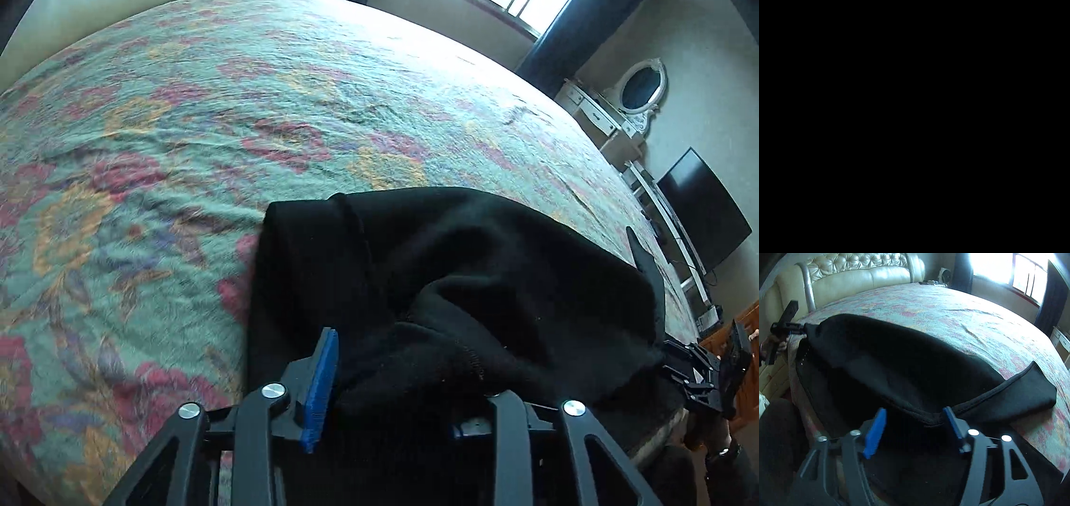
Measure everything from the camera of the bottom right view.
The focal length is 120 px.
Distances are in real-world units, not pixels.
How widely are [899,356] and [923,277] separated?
1862mm

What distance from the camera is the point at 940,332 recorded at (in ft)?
0.998

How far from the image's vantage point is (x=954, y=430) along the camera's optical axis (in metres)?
0.075

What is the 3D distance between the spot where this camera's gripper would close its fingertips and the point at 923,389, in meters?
0.049

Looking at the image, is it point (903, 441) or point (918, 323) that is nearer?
point (903, 441)

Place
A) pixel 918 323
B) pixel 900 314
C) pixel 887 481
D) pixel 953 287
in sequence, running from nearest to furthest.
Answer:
pixel 887 481
pixel 918 323
pixel 900 314
pixel 953 287

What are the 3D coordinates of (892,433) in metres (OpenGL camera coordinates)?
(-0.027, -0.065, -0.132)

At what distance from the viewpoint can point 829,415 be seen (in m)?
0.140

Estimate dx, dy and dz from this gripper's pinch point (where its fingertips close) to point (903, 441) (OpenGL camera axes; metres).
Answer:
(-0.014, -0.036, 0.003)

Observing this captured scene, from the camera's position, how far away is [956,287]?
6.587 ft

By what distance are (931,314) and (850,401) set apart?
1.346 ft

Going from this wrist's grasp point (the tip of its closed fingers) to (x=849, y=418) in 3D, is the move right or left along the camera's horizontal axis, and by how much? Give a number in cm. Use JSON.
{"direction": "left", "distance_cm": 9.0}

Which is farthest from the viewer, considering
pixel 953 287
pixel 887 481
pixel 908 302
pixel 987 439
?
pixel 953 287

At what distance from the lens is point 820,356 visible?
0.608 ft

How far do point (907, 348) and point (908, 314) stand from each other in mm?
278

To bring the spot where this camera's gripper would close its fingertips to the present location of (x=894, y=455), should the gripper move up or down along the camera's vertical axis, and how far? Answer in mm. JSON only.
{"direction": "down", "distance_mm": 52}

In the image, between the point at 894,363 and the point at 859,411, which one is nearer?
the point at 859,411

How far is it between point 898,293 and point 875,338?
75.1cm

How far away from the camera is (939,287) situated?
1078 millimetres

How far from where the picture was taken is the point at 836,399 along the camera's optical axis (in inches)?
6.04

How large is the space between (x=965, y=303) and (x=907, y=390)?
2.539 ft

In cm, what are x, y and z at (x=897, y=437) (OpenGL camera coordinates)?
(-2.0, -6.8, -12.9)

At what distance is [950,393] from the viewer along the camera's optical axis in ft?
0.529

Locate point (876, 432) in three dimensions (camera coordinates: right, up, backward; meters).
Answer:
(-0.028, -0.039, -0.079)

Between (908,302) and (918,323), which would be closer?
(918,323)

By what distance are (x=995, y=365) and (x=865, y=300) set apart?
776 mm

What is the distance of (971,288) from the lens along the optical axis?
6.274 feet
